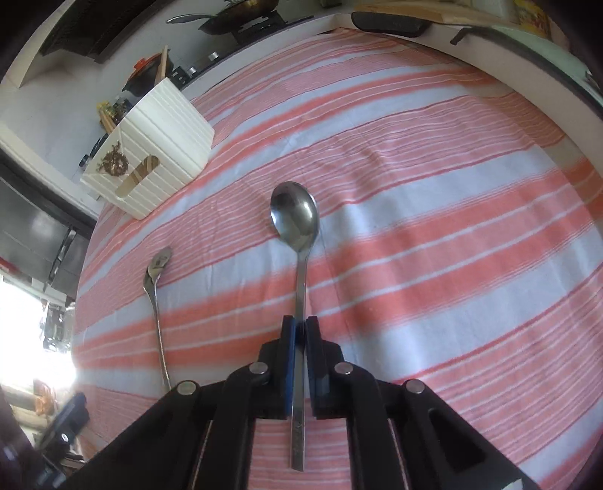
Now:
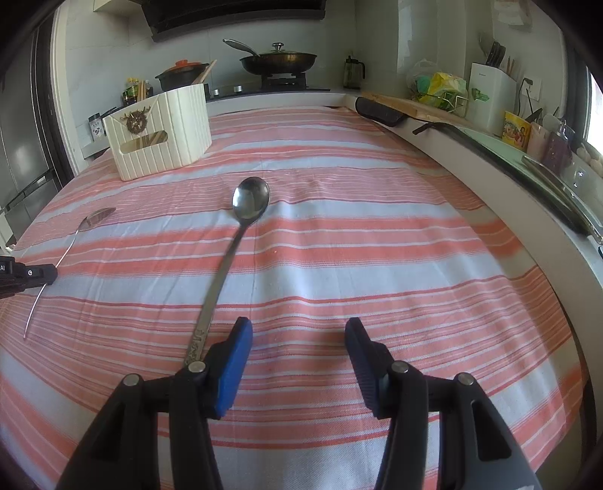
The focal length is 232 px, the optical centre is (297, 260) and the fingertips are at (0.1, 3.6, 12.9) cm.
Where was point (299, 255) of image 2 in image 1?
[402, 304]
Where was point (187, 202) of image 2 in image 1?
[221, 237]
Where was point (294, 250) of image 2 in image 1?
[394, 297]
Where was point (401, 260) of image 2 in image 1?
[518, 270]
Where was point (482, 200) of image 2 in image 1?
[559, 127]
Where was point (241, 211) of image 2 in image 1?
[289, 239]
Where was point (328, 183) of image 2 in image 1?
[391, 150]
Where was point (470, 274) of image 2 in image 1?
[584, 271]
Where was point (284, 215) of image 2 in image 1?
[360, 232]
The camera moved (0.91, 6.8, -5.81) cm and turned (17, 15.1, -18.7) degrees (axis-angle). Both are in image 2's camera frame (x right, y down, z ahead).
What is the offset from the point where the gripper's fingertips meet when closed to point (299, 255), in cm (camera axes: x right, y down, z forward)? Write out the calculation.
In image 1: (402, 304)
Lens distortion: small
With the camera's turn undone = (402, 304) rotated by (-17, -15.1, 18.7) degrees = (312, 399)
Parallax in y = 399 - 255 = 144 px
Pixels from centre = 399 - 260 = 139 px
Depth = (focal length * move down - pixels from centre * move ahead) / parallax = (232 * 6.8 - 139 * (-5.81)) / 144 = (1577.6 - (-807.59)) / 144 = 2385.19 / 144 = 16.6 cm
Right of the camera = (x - centre x) * depth / focal length = (299 - 297) * 16.6 / 232 = 0.1 cm
Down from the camera = (y - centre y) * depth / focal length = (255 - 260) * 16.6 / 232 = -0.4 cm
From the fingertips = (right, down, depth) - fingertips = (0.1, -0.4, 16.6) - (0.1, 3.6, 12.9) = (0.0, -4.0, 3.7) cm
Between the fingers? no
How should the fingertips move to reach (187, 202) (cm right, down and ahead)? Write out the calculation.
In image 1: (221, 237)
Lens distortion: too large to triangulate
Depth: about 22.2 cm
Right of the camera: about -11.7 cm
Down from the camera: about -6.2 cm
From the fingertips = (right, down, depth) - fingertips = (-11.7, -6.2, 22.2) - (0.1, 3.6, 12.9) = (-11.8, -9.8, 9.3) cm
Between the fingers? no
